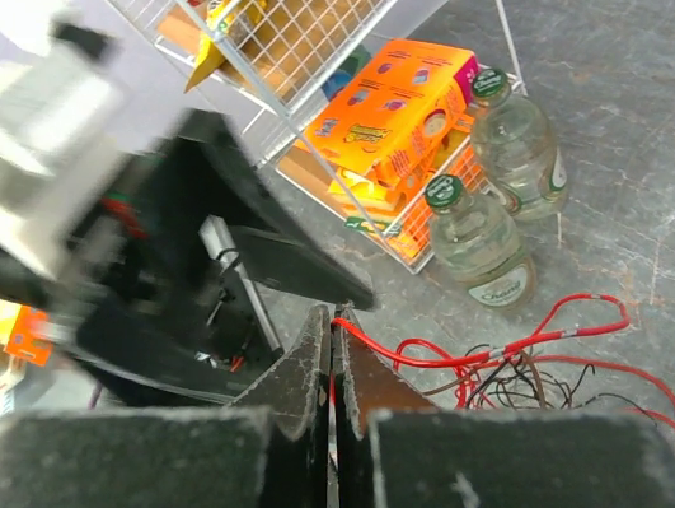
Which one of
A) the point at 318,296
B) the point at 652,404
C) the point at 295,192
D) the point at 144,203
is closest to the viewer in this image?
the point at 144,203

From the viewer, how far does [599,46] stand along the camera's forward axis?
20.80 inches

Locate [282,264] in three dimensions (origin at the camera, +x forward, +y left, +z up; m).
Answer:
(0.246, 0.027, -0.005)

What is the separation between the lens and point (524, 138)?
385 mm

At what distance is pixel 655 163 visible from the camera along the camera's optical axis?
1.449 feet

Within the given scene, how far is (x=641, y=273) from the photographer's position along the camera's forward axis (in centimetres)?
40.7

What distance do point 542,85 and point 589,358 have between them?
0.307 meters

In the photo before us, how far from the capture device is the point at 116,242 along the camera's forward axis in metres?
0.186

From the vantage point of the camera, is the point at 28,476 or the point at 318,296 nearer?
the point at 28,476

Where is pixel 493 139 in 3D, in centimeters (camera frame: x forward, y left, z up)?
(39.3, -12.4, 9.1)

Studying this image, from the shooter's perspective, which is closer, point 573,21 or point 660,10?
point 660,10

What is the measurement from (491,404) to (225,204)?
301mm

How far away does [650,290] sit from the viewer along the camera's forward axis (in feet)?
1.304

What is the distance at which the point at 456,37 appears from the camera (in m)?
0.652

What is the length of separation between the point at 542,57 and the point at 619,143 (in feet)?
0.505

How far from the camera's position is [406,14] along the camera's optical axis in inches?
27.26

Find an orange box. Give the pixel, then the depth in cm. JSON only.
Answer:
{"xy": [398, 124], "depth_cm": 42.0}

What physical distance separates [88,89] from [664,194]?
0.453m
